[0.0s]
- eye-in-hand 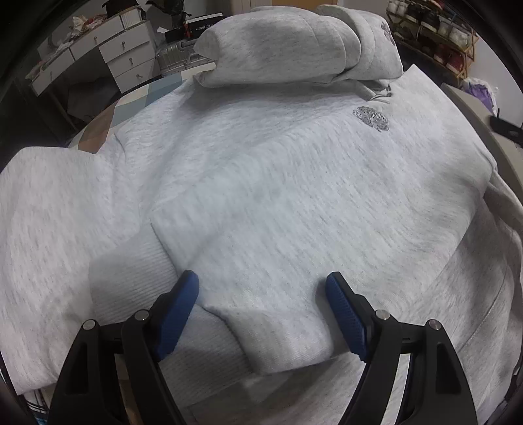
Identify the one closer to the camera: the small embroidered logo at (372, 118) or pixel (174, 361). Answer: Pixel (174, 361)
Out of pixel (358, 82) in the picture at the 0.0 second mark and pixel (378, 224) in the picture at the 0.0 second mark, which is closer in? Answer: Pixel (378, 224) in the picture at the 0.0 second mark
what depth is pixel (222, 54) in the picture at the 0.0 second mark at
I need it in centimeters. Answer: 13.2 cm
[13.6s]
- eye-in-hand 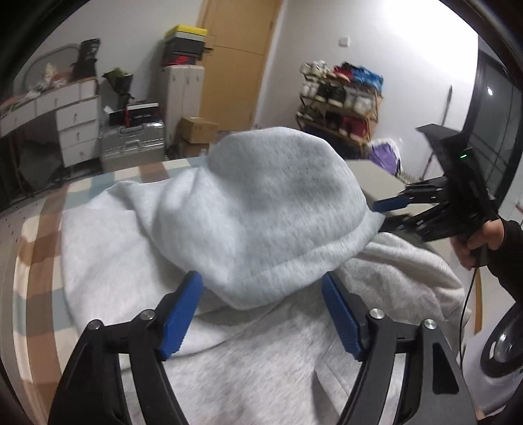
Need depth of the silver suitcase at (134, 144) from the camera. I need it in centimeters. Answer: 104.9 cm
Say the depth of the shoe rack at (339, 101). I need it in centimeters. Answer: 118.7 cm
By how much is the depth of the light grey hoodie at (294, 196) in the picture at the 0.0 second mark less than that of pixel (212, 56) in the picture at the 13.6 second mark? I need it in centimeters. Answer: 132.4 cm
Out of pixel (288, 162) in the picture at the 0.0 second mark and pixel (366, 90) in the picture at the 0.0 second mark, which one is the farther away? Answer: Pixel (366, 90) in the picture at the 0.0 second mark
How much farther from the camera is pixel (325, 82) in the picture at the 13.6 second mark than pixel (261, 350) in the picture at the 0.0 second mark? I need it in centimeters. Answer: 112.3 cm
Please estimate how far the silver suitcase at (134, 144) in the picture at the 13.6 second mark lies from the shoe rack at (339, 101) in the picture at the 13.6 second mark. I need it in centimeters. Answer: 145.0 cm
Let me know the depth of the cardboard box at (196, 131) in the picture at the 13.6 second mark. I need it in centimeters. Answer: 119.0 cm
